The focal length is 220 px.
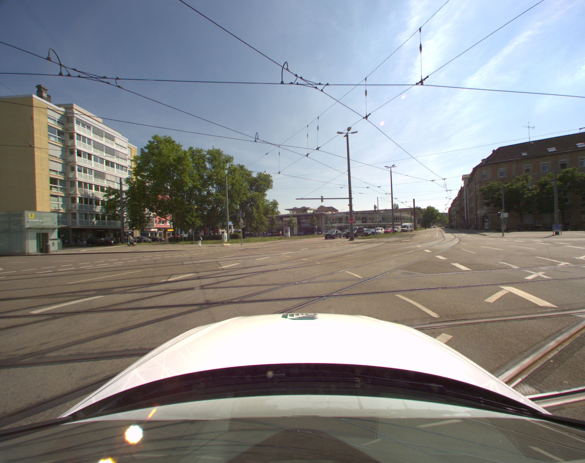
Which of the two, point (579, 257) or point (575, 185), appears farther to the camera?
point (575, 185)

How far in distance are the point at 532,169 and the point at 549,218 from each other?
10.7 metres

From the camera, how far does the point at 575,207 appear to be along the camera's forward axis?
43.6 m

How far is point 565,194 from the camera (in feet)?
133

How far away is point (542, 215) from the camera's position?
46.3m

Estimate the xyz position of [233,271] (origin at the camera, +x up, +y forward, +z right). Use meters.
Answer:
(-1.66, 8.86, -2.53)

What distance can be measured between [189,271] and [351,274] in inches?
263

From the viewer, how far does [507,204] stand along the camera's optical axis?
44.7 m

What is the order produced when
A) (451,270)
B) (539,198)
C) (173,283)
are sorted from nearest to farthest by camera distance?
(173,283), (451,270), (539,198)

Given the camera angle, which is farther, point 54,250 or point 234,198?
point 234,198

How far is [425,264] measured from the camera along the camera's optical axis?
8904mm

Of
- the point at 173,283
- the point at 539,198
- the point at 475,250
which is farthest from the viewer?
the point at 539,198

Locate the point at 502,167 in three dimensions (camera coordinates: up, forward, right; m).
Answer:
(14.03, 49.65, 46.76)

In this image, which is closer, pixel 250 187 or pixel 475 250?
pixel 475 250

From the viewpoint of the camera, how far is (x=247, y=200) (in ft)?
167

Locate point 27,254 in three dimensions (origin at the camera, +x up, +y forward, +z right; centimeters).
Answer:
(-236, 2125, -2608)

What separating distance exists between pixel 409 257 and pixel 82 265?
18390mm

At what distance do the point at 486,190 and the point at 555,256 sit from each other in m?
44.9

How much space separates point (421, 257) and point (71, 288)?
1401cm

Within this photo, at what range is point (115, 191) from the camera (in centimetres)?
3779

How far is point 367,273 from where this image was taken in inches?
295

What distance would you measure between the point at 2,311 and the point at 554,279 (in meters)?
13.7

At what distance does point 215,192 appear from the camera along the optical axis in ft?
154
